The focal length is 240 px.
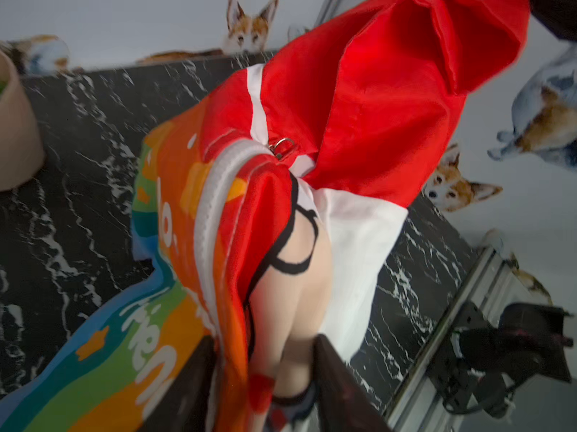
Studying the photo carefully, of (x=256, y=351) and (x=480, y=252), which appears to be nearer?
(x=256, y=351)

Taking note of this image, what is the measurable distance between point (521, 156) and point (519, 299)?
12.00 inches

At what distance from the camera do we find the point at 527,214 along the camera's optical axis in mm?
586

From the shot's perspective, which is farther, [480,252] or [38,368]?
[480,252]

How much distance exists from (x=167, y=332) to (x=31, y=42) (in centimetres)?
52.5

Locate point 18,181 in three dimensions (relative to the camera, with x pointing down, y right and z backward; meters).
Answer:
(-0.041, -0.346, -0.277)

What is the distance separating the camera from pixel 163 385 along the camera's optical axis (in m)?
0.08

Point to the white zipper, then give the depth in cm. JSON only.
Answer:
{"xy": [212, 209], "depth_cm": 8.3}

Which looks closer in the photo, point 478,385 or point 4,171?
point 4,171

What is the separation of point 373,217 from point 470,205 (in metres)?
0.64

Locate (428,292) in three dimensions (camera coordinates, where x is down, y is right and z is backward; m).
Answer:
(0.141, 0.273, -0.509)

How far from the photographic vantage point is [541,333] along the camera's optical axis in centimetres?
35.6

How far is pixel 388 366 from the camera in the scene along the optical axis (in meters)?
0.08

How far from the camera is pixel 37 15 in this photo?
326 millimetres

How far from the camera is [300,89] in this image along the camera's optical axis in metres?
0.17

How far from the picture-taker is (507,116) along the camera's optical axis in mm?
533

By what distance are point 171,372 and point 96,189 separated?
1.142 feet

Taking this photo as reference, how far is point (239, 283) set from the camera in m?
0.08
